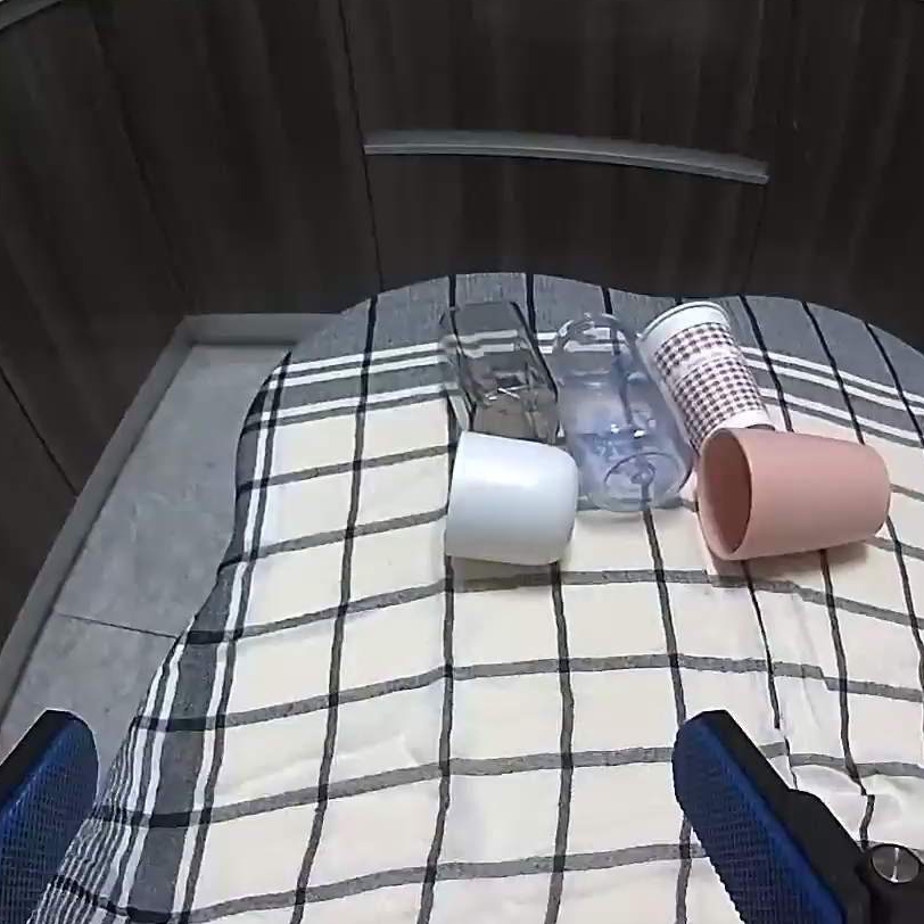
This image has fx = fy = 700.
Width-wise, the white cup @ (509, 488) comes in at 6.4 centimetres.
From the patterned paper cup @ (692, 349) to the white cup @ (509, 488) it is 16.6 centimetres.
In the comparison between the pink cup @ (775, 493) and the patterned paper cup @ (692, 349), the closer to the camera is the pink cup.
